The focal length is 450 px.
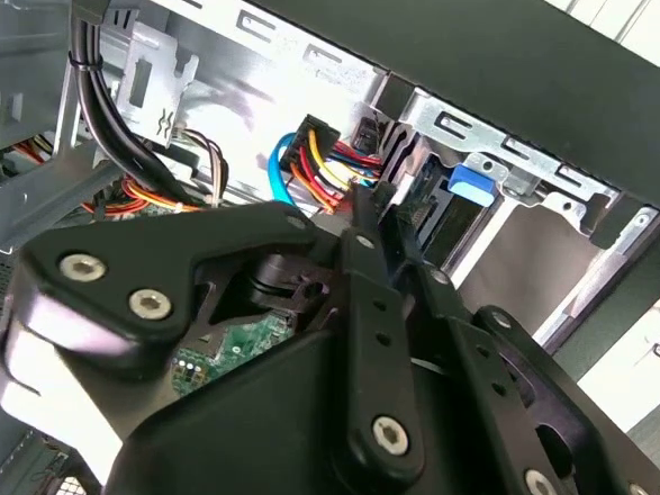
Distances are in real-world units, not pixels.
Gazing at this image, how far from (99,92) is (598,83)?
0.603 ft

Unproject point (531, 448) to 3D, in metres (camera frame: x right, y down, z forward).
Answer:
(0.033, 0.033, 0.072)

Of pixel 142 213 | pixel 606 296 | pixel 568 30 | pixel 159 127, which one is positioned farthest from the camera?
pixel 142 213

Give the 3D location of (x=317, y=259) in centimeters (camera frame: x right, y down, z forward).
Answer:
(-0.3, 0.3, 11.3)

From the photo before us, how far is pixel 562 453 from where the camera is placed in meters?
0.092

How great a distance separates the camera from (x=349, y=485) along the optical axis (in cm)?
6.1

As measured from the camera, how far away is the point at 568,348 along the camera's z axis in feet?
0.588

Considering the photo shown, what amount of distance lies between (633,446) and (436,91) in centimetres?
10.5

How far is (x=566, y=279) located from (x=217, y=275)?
6.19 inches

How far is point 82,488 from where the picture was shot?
35.4cm

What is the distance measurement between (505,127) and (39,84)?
0.849 ft

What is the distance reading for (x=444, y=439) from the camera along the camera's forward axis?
76mm

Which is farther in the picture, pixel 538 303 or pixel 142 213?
pixel 142 213

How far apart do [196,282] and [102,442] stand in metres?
0.032

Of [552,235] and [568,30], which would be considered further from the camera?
[552,235]

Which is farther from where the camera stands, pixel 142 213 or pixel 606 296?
pixel 142 213

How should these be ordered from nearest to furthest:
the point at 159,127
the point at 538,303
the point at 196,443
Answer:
the point at 196,443
the point at 538,303
the point at 159,127

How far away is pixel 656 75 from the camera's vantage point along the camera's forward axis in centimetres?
13.0

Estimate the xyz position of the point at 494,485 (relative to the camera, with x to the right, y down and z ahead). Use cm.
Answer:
(2.5, 3.6, 6.6)

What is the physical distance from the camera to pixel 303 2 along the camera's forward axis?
0.128m

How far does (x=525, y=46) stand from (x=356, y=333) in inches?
4.06

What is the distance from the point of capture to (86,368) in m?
0.068

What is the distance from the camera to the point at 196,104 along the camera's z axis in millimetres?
313
